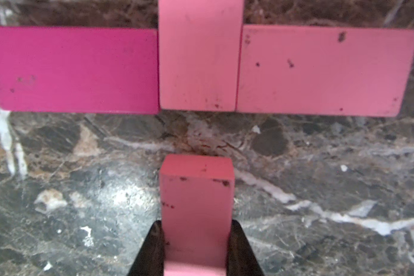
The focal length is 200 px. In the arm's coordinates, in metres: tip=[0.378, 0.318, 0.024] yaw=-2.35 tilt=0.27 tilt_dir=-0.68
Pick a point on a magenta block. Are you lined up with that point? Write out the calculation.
Magenta block: pixel (73, 70)
Going straight down, the gripper lands at: (194, 230)
Offset right in the image ≈ -0.044 m
Offset up in the image ≈ 0.067 m
Image right, in the arm's axes = (cos(yaw), sin(yaw)) = (cos(-2.35), sin(-2.35)) = (-0.703, -0.711)
Image up, in the arm's axes = (-sin(yaw), cos(yaw)) = (0.711, -0.703)
Move = offset right × image right + offset up × image up = -0.044 × (-0.703, -0.711) + 0.067 × (0.711, -0.703) = (0.079, -0.016) m
Goal = tip + move = (0.378, 0.318) + (0.079, -0.016) = (0.457, 0.302) m
Length of the move = √(0.079² + (-0.016)²) = 0.081 m
Lined up (within 0.02 m)? 0.081 ≥ 0.02, so no
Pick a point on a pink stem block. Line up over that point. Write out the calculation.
Pink stem block: pixel (202, 23)
Going straight down, the gripper lands at: (194, 230)
Offset right in the image ≈ 0.003 m
Offset up in the image ≈ 0.083 m
Image right, in the arm's axes = (cos(yaw), sin(yaw)) = (cos(-2.35), sin(-2.35)) = (-0.703, -0.711)
Image up, in the arm's axes = (-sin(yaw), cos(yaw)) = (0.711, -0.703)
Move = offset right × image right + offset up × image up = 0.003 × (-0.703, -0.711) + 0.083 × (0.711, -0.703) = (0.057, -0.060) m
Goal = tip + move = (0.378, 0.318) + (0.057, -0.060) = (0.435, 0.258) m
Length of the move = √(0.057² + (-0.060)²) = 0.083 m
Already lined up (within 0.02 m)? 0.083 ≥ 0.02, so no
